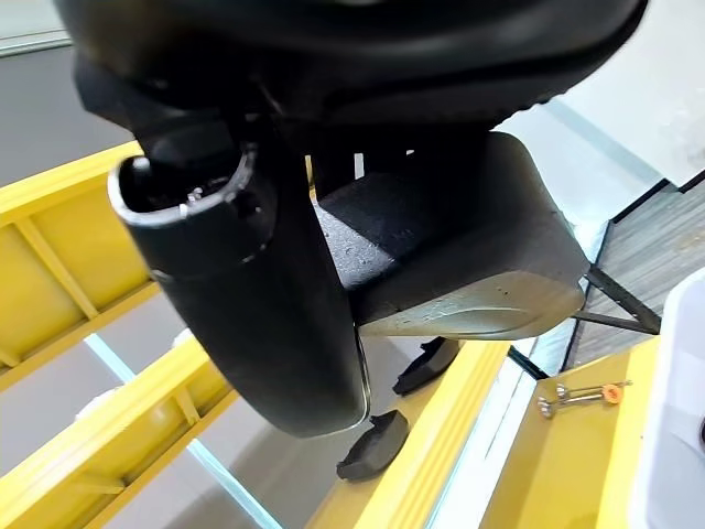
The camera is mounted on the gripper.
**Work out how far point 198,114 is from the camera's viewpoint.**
49 millimeters

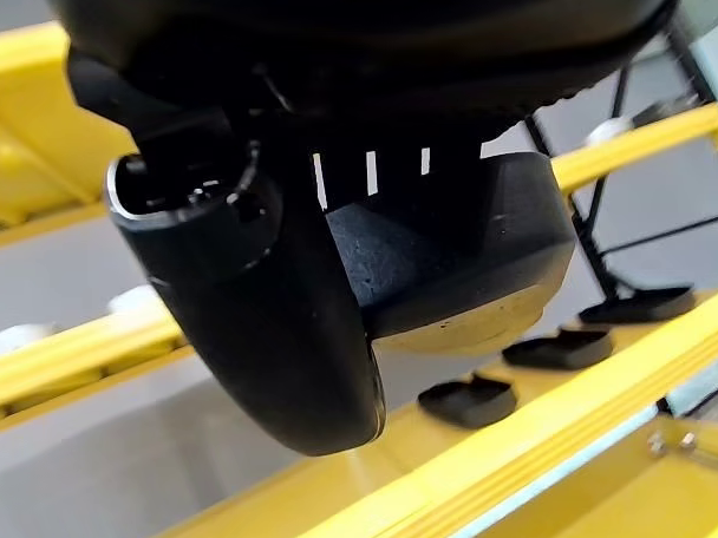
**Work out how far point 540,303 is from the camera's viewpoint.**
97 millimeters

